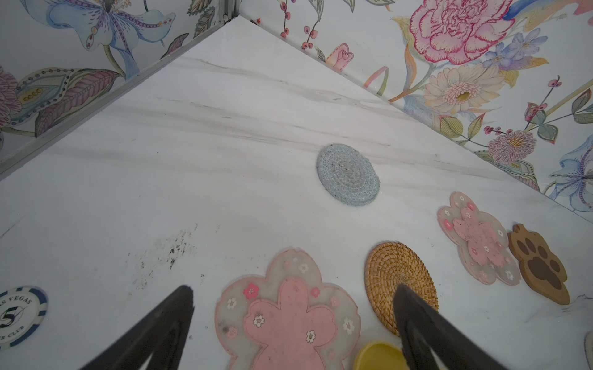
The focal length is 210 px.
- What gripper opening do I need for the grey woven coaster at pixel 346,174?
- 11.0 centimeters
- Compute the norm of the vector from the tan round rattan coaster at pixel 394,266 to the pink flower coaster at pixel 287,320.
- 15.8 centimeters
